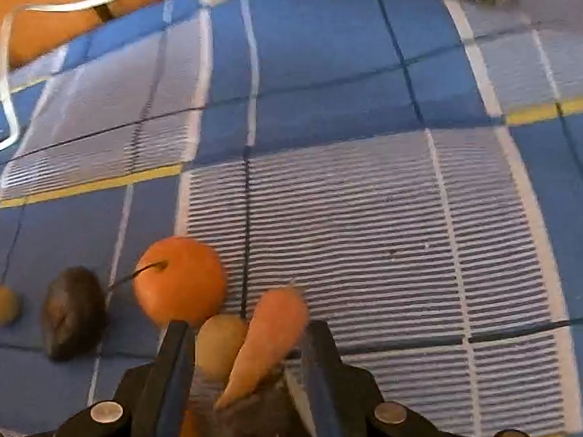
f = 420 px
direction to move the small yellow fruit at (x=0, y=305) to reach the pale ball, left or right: right
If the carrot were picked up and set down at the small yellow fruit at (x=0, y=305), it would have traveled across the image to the left.
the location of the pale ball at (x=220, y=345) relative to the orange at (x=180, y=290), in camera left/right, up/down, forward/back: 2 cm to the right, 2 cm down and 1 cm back
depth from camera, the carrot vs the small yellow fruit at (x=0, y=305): closer
